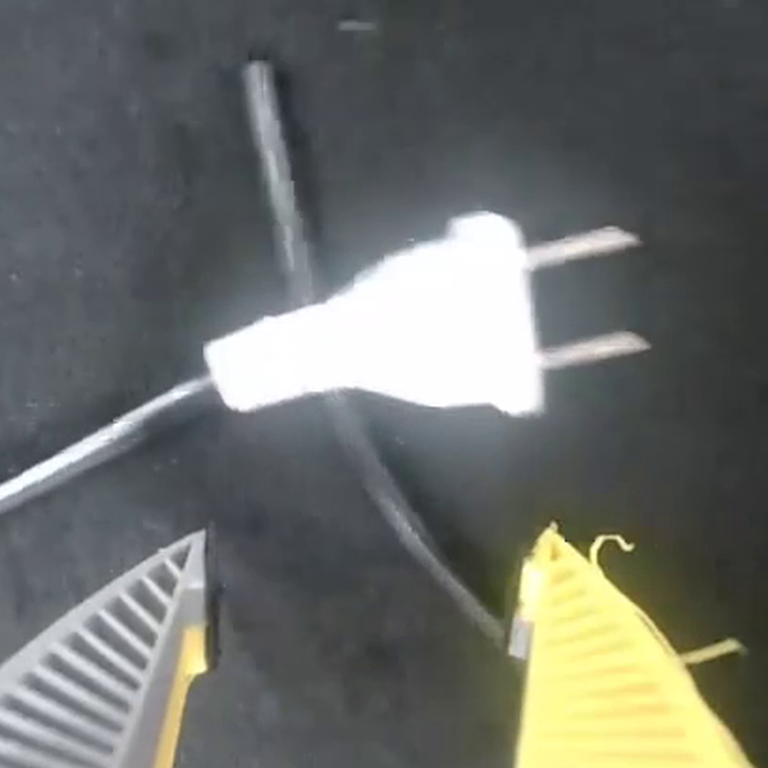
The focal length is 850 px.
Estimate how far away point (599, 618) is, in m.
0.106
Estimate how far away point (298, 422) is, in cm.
12.8
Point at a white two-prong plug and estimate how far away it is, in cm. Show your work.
Location: (409, 339)
Edge pixels: (419, 404), (421, 244)
Size in pixels = √((421 - 419)² + (404 - 244)²) = 160 px
Real size ≈ 2.3 cm
Distance from the camera = focal length · real size / size in pixels = 850 · 2.3 / 160 = 12.2 cm
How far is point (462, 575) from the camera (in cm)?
13.3
